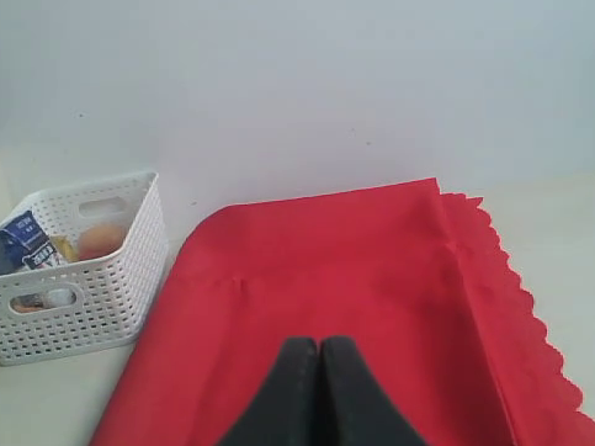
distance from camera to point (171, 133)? 674 mm
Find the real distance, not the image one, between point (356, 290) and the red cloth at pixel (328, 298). 27 mm
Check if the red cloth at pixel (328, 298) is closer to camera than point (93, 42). Yes
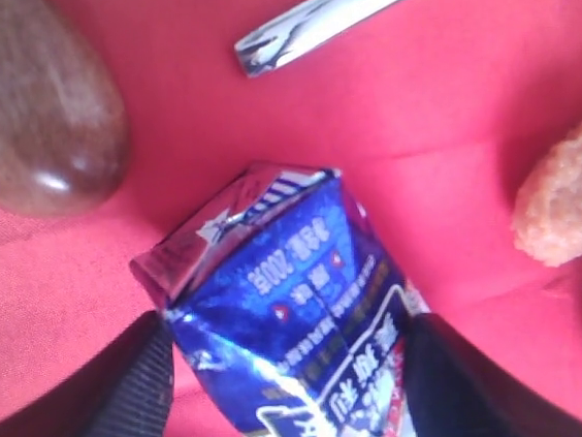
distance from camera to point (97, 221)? 134 mm
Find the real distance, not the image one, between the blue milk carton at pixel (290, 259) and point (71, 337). 79 mm
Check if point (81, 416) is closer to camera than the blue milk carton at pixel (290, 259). Yes
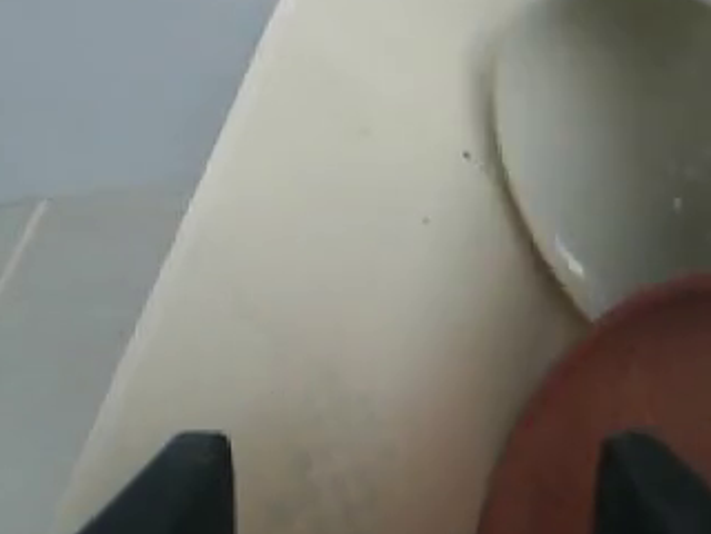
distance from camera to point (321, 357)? 303 mm
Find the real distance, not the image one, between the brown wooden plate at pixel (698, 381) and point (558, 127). 91 mm
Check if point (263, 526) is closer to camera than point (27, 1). Yes
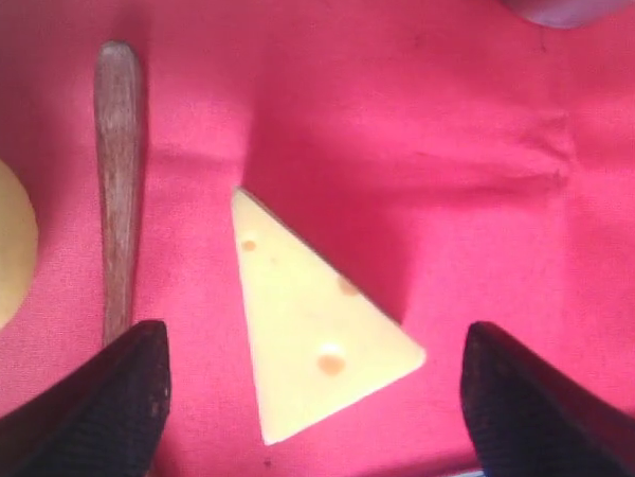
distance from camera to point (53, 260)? 169 mm
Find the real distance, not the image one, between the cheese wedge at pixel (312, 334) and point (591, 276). 99 mm
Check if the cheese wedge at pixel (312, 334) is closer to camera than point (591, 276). Yes
